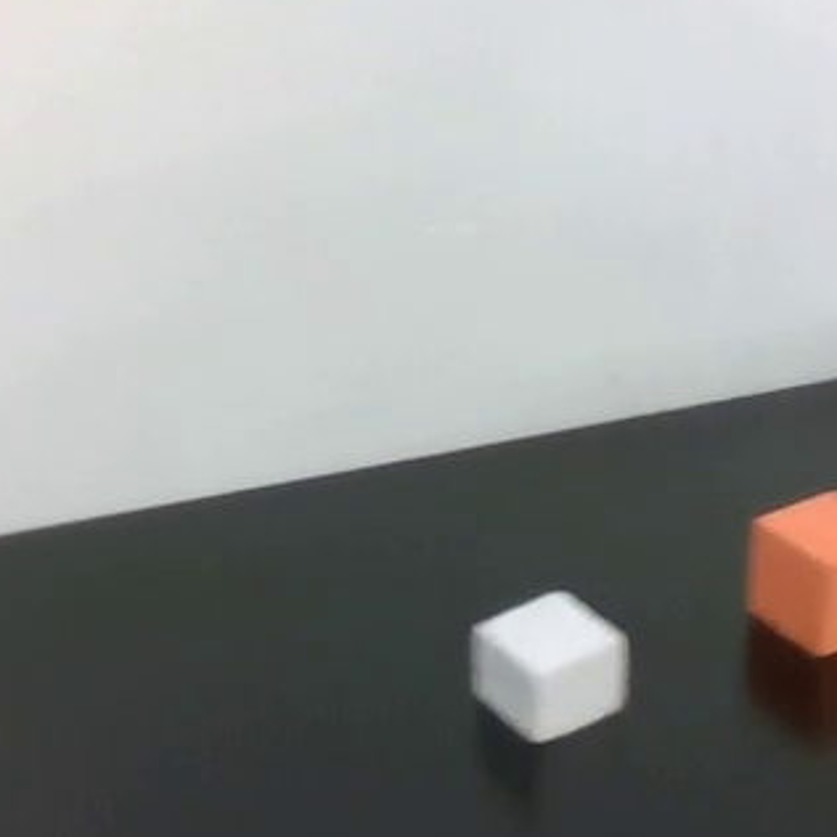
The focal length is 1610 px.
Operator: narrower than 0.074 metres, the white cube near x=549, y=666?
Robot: Yes
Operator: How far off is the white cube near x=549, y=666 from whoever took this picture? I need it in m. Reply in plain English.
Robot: Looking through the camera, the white cube near x=549, y=666 is about 0.496 metres away.
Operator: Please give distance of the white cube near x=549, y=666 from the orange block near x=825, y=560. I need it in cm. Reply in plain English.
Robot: As the crow flies, the white cube near x=549, y=666 to the orange block near x=825, y=560 is 10.0 centimetres.
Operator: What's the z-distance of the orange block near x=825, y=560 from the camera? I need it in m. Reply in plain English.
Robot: The orange block near x=825, y=560 appears at a camera distance of 0.524 metres.
